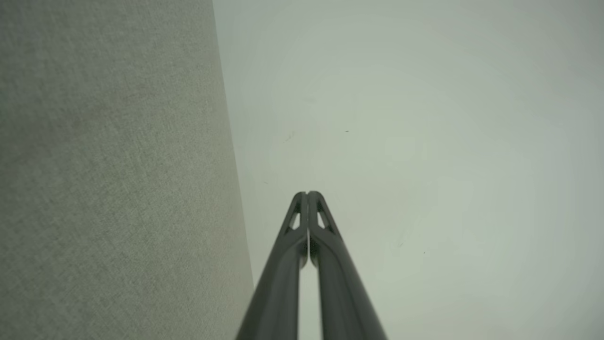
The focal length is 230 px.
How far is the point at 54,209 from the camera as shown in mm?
110

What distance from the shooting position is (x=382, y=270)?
0.827 meters

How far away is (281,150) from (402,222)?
17.26 inches

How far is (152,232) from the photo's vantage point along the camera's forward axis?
177 millimetres

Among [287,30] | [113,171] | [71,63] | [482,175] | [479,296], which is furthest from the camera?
[479,296]

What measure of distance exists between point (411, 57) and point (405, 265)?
0.672 meters

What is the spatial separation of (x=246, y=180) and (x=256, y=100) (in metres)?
0.251

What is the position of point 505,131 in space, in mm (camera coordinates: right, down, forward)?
(503, -76, 549)

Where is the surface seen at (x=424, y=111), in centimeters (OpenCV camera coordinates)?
(30.7, -12.6, 56.3)

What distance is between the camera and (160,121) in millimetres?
187

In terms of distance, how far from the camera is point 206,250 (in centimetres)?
25.8

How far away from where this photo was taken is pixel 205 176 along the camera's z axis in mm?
260

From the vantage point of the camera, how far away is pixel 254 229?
0.821m

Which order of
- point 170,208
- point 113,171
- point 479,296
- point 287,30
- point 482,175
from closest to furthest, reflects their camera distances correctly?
point 113,171 → point 170,208 → point 287,30 → point 482,175 → point 479,296

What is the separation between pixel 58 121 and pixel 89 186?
0.038 meters

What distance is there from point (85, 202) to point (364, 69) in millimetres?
545

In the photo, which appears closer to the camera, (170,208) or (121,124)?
(121,124)

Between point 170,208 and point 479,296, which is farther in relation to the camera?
point 479,296

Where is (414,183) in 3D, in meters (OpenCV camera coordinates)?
(0.328, 0.058, 0.657)

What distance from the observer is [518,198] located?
60.9 cm

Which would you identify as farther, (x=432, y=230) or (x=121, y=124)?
(x=432, y=230)

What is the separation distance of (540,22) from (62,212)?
29.77 inches

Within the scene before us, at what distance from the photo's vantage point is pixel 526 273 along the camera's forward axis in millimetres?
728
